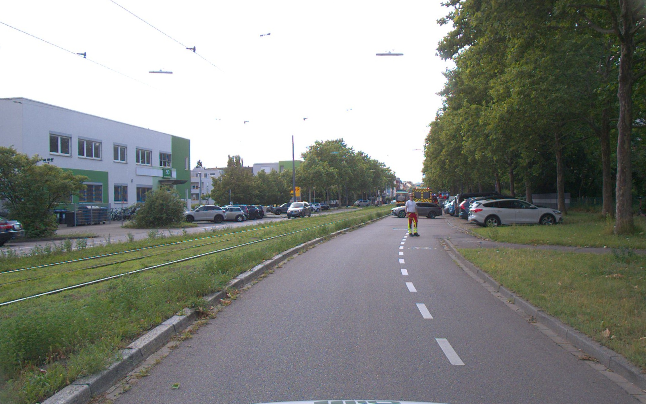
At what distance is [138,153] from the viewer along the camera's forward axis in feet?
189

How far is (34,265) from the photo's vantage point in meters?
13.9

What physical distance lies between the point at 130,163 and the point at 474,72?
156 ft

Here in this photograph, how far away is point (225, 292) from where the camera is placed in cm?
857

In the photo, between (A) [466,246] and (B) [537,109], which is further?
(B) [537,109]

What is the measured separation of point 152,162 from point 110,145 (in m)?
8.19

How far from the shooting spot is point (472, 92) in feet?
121

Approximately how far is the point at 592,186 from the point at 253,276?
4961cm

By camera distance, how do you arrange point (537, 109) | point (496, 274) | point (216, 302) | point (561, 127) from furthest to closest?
point (561, 127), point (537, 109), point (496, 274), point (216, 302)

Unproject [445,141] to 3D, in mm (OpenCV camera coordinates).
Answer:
(10793, -5047, 50131)

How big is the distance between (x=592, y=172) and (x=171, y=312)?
51.2 m

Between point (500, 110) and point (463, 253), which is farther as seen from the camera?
point (500, 110)

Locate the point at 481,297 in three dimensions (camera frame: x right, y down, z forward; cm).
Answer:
(235, 145, 833)

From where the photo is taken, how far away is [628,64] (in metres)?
16.9

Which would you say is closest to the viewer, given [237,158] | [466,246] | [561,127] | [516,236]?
[466,246]

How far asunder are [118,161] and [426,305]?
5129 centimetres

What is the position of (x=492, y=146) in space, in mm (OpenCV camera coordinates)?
(8532, -2573, 28291)

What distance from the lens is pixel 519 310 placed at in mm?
7495

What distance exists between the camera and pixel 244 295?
8.64 metres

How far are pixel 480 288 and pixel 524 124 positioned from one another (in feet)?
79.1

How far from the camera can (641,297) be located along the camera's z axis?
736 cm

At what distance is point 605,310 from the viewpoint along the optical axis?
6.63 metres
